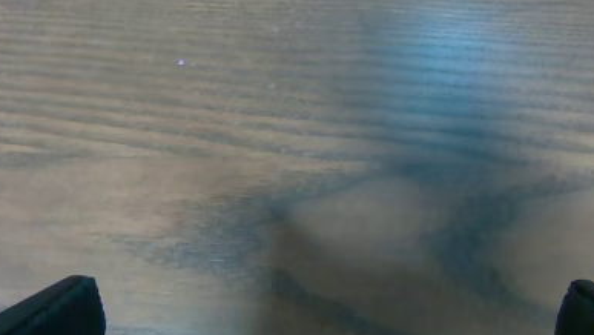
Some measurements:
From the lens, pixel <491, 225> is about 19.5 cm away.
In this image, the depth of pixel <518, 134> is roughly 20.7 cm.
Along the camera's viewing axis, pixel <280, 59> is 23.1 cm out.
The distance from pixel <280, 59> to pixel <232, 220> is 7.8 cm.
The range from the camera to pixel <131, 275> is 20.4 cm.
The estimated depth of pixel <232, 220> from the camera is 20.7 cm.
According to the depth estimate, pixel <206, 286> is 19.9 cm from the camera.
